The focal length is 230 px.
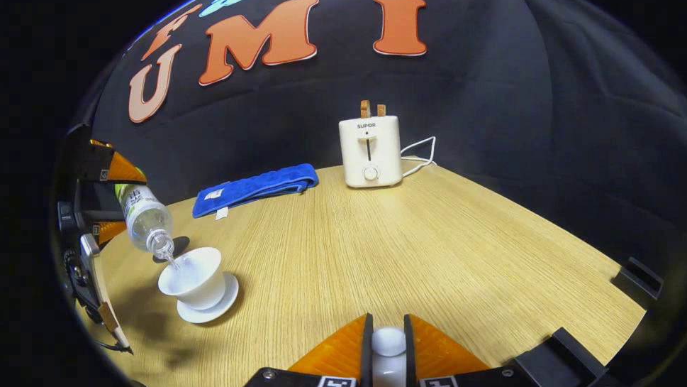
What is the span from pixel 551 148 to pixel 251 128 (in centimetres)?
94.3

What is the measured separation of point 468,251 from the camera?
0.22 metres

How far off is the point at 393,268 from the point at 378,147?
31.0 centimetres

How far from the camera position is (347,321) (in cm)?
15.7

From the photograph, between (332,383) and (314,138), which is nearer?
(332,383)

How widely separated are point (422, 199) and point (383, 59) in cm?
53.0

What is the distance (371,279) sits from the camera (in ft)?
0.68

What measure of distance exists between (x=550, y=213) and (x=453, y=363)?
0.80m

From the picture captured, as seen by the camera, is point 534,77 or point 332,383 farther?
point 534,77

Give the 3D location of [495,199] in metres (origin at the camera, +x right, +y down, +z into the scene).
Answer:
(0.281, 0.005, 0.352)

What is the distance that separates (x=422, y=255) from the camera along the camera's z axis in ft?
0.76

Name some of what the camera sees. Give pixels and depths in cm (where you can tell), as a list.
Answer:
- white teacup [192, 278]
- white lid [388, 344]: 9.5 cm

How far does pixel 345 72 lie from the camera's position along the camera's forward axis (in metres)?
0.60

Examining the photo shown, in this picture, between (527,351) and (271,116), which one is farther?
(271,116)

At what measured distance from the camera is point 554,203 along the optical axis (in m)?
0.51

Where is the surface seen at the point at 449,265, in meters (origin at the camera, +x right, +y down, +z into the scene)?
(0.108, 0.084, 0.204)

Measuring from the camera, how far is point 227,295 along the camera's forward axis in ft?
0.61

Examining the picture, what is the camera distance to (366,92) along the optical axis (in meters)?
0.64
